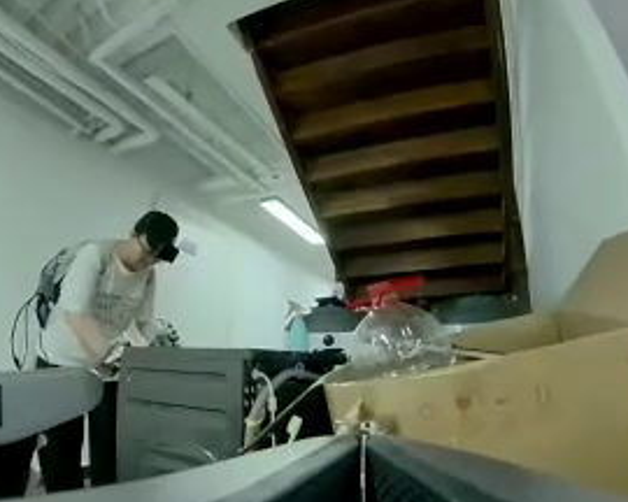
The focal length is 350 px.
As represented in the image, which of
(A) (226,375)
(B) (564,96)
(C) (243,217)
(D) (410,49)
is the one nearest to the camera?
(A) (226,375)

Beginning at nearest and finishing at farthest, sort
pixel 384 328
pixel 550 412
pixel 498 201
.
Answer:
pixel 550 412 < pixel 384 328 < pixel 498 201

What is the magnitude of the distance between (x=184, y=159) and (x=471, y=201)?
2.362m

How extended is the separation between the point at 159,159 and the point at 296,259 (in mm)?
2186

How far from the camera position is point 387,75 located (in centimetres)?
169.5

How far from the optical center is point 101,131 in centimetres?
217.2

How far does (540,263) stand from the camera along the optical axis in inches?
70.99

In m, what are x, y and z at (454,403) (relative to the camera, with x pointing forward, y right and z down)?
(0.485, 0.214, 0.237)

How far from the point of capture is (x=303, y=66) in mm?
1830

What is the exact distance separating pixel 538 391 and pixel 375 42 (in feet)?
5.868

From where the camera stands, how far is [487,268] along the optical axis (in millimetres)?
2326

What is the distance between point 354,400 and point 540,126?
5.243ft

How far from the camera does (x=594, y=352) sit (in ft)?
1.294

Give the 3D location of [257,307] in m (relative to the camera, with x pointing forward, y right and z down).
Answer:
(3.704, -0.610, 0.603)

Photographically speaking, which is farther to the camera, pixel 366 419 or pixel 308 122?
pixel 308 122

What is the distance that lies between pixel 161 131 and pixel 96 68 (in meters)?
0.574

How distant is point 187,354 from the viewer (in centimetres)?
94.1

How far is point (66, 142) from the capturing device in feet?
6.950

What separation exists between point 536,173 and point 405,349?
1546 millimetres

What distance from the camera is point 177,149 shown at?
291.1 centimetres

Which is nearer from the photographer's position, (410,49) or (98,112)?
(410,49)

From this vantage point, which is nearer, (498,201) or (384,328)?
(384,328)

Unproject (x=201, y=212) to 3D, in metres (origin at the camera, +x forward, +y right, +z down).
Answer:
(3.188, -1.037, -0.351)
